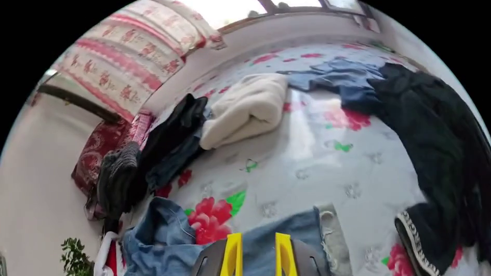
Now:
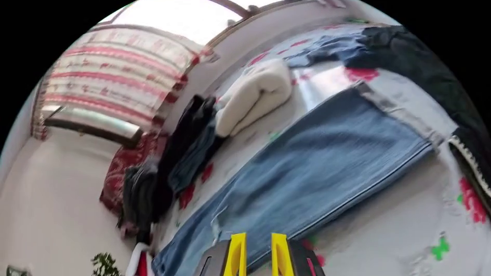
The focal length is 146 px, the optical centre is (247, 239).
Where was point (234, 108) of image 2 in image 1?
[221, 127]
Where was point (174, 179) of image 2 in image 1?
[152, 177]
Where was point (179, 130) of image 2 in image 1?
[165, 133]
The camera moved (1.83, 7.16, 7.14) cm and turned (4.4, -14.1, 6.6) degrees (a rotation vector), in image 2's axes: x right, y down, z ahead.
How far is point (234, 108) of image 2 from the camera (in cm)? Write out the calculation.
Match in image 1: (221, 127)
Lens distortion: too large to triangulate
Depth by eye ≈ 30.9 cm
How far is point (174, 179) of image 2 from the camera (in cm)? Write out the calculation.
Match in image 1: (152, 177)
Lens distortion: too large to triangulate
Depth by eye ≈ 53.8 cm
